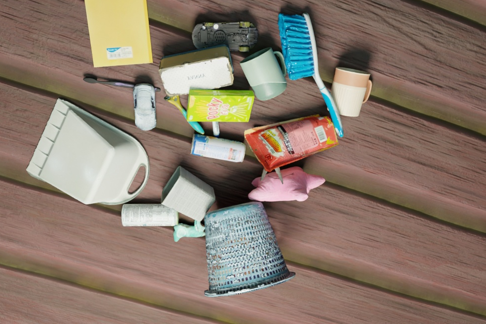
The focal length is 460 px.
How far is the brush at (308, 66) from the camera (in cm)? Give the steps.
Opposite edges: (303, 13), (340, 137)
True span across the line of sight ≈ 30.7 cm
Span in the image = √((340 − 303)² + (137 − 13)²) = 129 px
Depth = focal length × true span / span in the image = 460 × 30.7 / 129 = 109.5 cm
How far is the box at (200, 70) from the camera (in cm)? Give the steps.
Opposite edges: (160, 78), (232, 63)
True span across the line of sight ≈ 17.3 cm
Span in the image = √((232 − 160)² + (78 − 63)²) = 74 px
Depth = focal length × true span / span in the image = 460 × 17.3 / 74 = 107.5 cm
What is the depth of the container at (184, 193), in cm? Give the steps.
Opposite edges: (167, 181), (209, 209)
True span across the line of sight ≈ 12.8 cm
Span in the image = √((209 − 167)² + (209 − 181)²) = 50 px
Depth = focal length × true span / span in the image = 460 × 12.8 / 50 = 117.8 cm
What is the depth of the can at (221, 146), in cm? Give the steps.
Opposite edges: (191, 143), (245, 153)
True span across the line of sight ≈ 13.8 cm
Span in the image = √((245 − 191)² + (153 − 143)²) = 55 px
Depth = focal length × true span / span in the image = 460 × 13.8 / 55 = 115.4 cm
